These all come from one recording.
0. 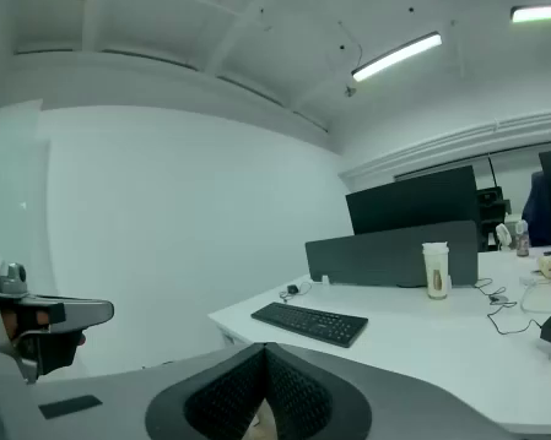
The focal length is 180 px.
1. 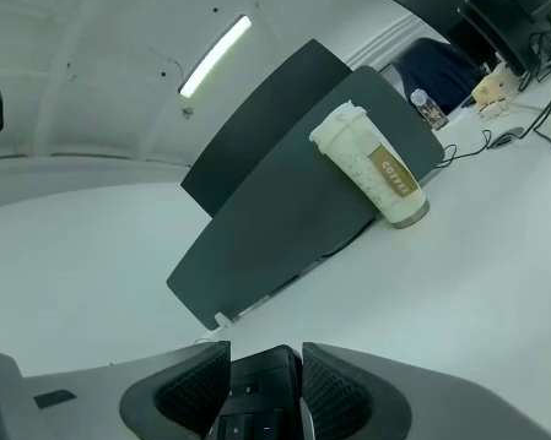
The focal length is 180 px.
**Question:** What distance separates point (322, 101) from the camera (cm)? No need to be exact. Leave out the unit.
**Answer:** 33

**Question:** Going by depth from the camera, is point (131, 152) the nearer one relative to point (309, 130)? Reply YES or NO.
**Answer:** NO.

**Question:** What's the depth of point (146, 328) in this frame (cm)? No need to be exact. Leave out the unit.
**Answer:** 99

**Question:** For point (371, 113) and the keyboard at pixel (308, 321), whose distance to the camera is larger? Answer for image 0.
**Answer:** point (371, 113)

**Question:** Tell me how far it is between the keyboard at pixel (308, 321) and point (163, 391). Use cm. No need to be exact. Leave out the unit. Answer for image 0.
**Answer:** 60

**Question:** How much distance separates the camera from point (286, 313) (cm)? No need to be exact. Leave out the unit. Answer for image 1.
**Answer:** 30

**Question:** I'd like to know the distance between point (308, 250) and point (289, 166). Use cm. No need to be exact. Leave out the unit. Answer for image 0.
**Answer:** 178

